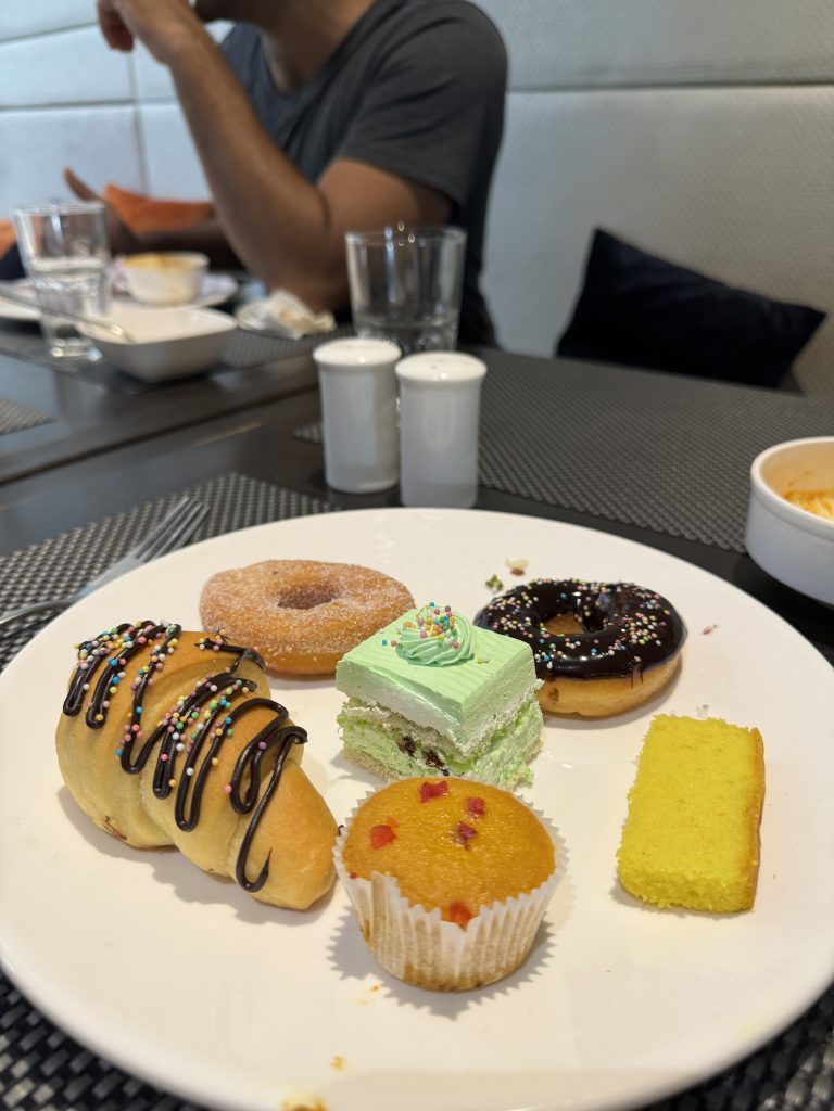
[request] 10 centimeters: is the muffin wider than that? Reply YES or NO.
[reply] NO.
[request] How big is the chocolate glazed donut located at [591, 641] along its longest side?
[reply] About 7.5 centimeters.
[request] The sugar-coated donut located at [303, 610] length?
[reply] About 8.2 centimeters.
